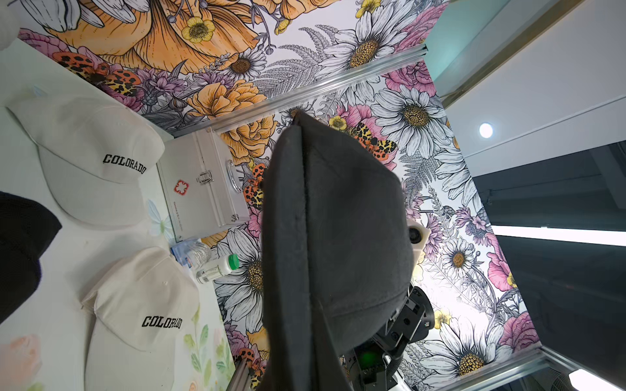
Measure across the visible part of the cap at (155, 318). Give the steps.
Real size ≈ 15.5 cm
Opposite edges: (96, 319), (191, 318)
Apparent size = √((191 - 96)² + (319 - 318)²) = 95 px
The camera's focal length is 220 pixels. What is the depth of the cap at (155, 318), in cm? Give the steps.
Distance from the camera = focal length × real size / apparent size = 220 × 15.5 / 95 = 35.9 cm
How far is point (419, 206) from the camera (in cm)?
77.3
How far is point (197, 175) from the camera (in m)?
0.577
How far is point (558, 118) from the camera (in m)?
1.397
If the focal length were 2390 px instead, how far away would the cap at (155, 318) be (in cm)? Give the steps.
Distance from the camera = focal length × real size / apparent size = 2390 × 15.5 / 95 = 389.9 cm
